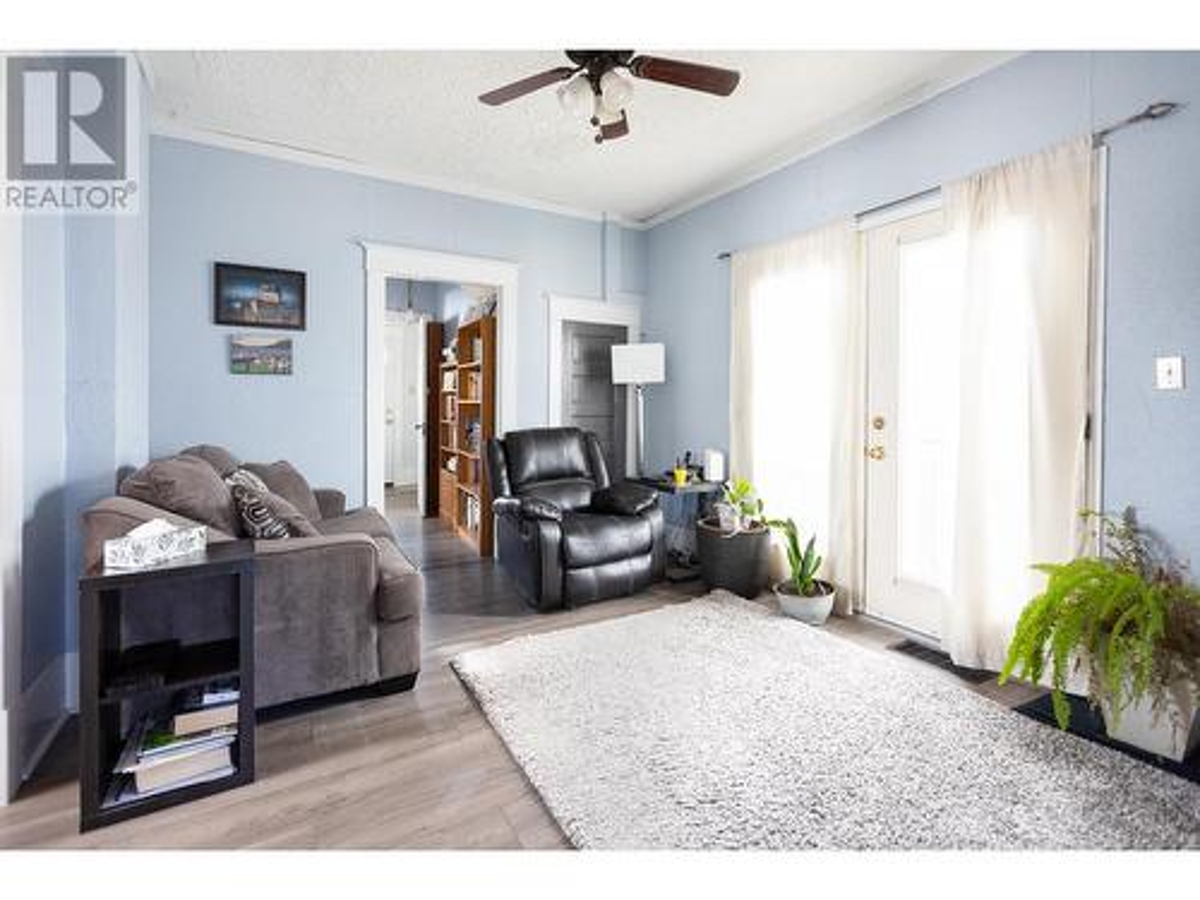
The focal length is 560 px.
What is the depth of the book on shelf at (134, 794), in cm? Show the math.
Edge pixels: (107, 793), (234, 767)
True size ≈ 36.4 cm
Size in the image = √((234 - 107)² + (793 - 767)²) = 130 px
Distance from the camera = focal length · true size / size in the image = 560 · 36.4 / 130 = 156.8 cm
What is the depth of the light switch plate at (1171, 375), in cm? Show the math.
Edge pixels: (1169, 355), (1169, 390)
True size ≈ 12.3 cm
Size in the image = 390 - 355 = 35 px
Distance from the camera = focal length · true size / size in the image = 560 · 12.3 / 35 = 196.8 cm
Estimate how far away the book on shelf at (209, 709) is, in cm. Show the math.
Edge pixels: (172, 717), (239, 702)
True size ≈ 20.8 cm
Size in the image = √((239 - 172)² + (717 - 702)²) = 69 px
Distance from the camera = focal length · true size / size in the image = 560 · 20.8 / 69 = 168.8 cm
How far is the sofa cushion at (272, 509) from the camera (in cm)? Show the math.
Edge pixels: (234, 507), (317, 530)
True size ≈ 32.9 cm
Size in the image = √((317 - 234)² + (530 - 507)²) = 86 px
Distance from the camera = focal length · true size / size in the image = 560 · 32.9 / 86 = 214.2 cm
